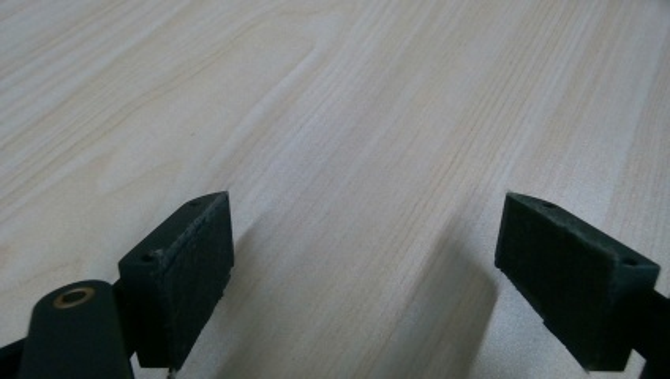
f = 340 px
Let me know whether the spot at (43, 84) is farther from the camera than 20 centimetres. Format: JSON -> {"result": false}
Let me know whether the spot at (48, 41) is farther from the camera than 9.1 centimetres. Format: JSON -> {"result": true}
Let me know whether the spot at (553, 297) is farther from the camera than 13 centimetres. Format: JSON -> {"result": false}
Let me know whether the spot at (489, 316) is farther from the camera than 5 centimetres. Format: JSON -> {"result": true}
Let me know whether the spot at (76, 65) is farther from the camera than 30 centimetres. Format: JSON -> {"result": false}
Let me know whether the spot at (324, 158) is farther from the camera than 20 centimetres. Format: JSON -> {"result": false}
